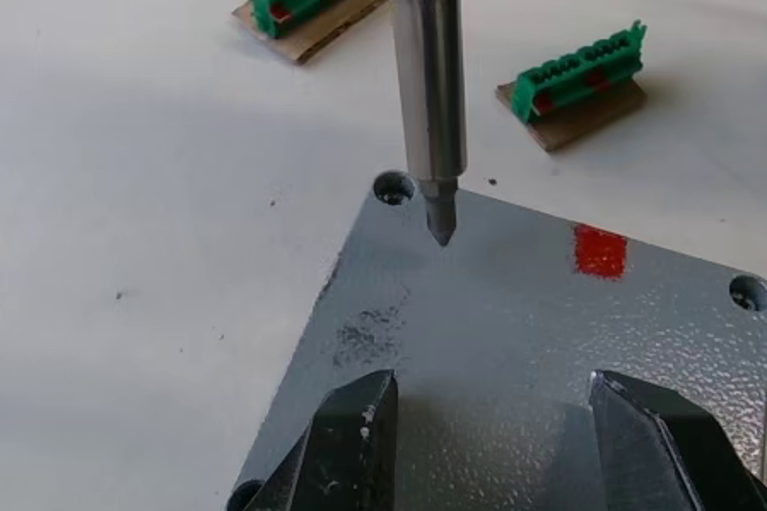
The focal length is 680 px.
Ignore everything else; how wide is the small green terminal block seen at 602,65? approximately 1.3 centimetres
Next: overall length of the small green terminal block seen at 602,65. approximately 4.5 centimetres
